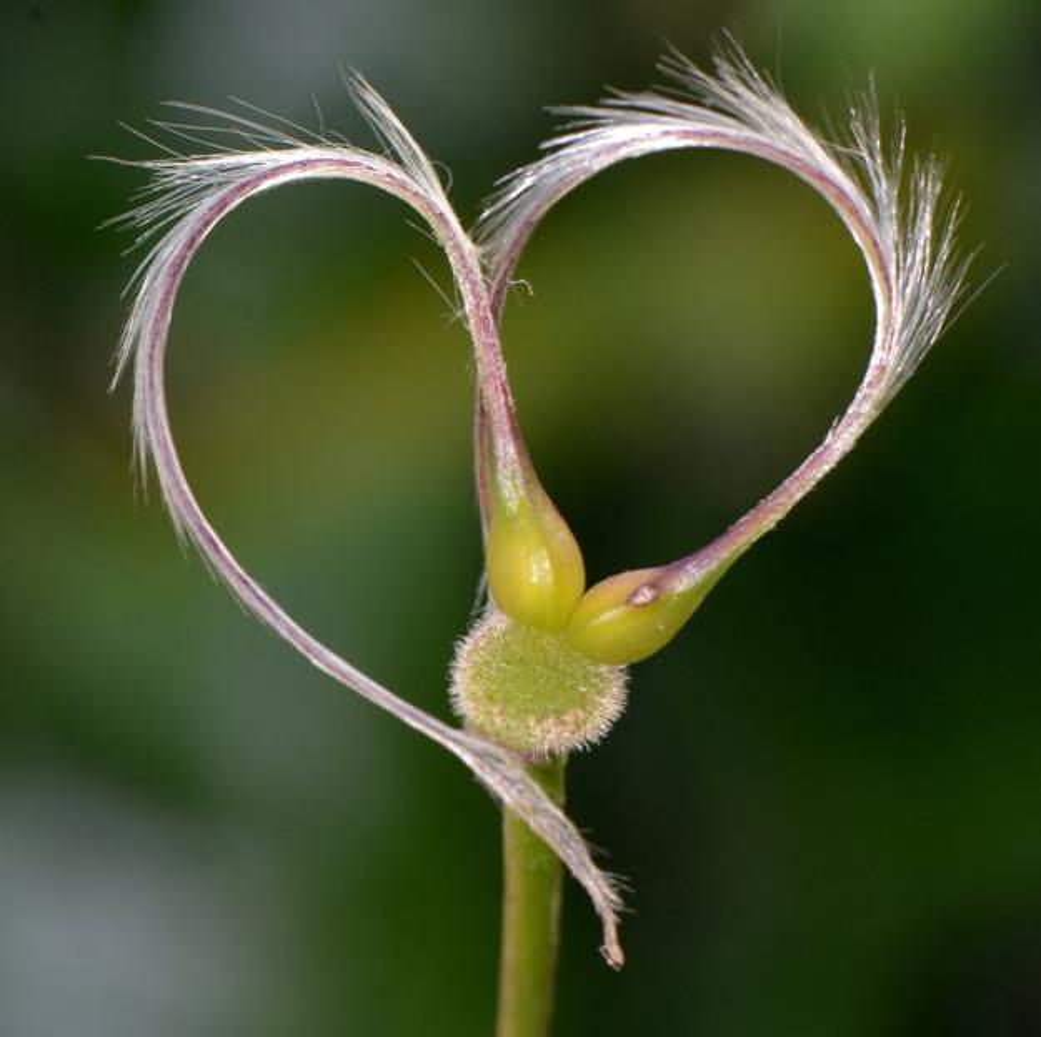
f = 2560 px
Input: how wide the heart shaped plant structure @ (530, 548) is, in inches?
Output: 0.7 inches
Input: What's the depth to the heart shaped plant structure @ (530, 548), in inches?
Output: 2.3 inches
